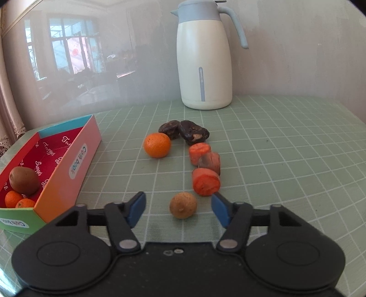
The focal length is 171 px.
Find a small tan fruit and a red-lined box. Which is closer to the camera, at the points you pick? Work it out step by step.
Small tan fruit: at (183, 205), depth ≈ 15.3 cm
Red-lined box: at (75, 160), depth ≈ 21.3 cm
Compare the depths: 15.3 < 21.3
Answer: small tan fruit
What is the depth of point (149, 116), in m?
0.39
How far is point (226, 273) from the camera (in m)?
0.04
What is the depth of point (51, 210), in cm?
14.2
